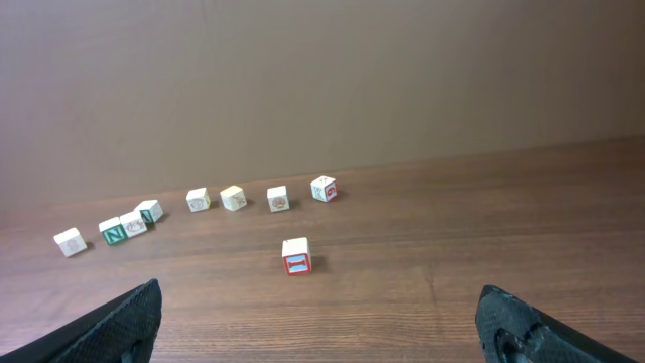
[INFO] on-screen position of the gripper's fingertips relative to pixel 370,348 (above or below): above
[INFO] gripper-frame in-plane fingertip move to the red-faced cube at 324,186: 0.5 cm to the right, then 15.1 cm down
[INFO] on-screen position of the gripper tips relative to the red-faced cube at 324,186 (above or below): below
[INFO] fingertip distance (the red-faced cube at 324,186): 42.4 cm
